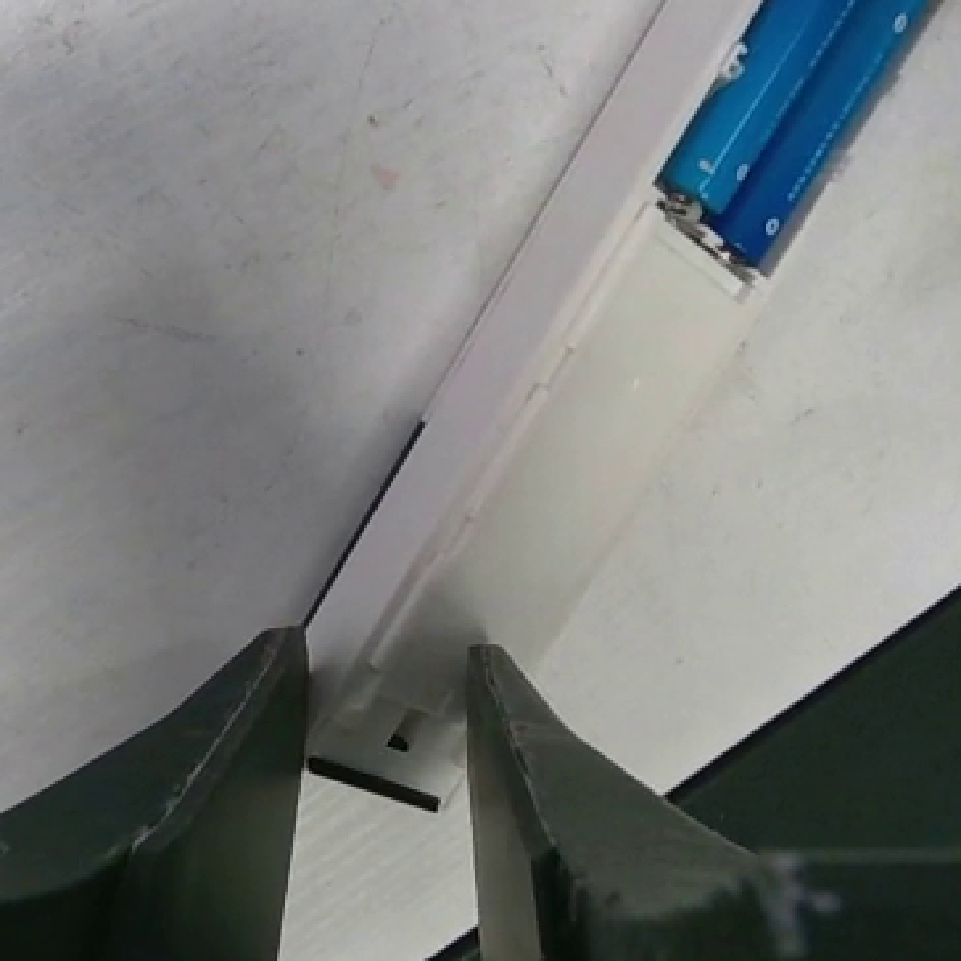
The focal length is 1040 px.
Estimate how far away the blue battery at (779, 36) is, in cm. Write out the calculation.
Physical size ≈ 1.0 cm
Edge pixels: (752, 19), (817, 60)
Size in the image = sqrt((817 - 752)^2 + (60 - 19)^2) = 77 px
Distance from the camera = focal length * physical size / size in the image = 1040 * 1.0 / 77 = 13.5 cm
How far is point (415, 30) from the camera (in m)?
0.137
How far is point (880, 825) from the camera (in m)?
0.241
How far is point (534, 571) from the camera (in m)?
0.155
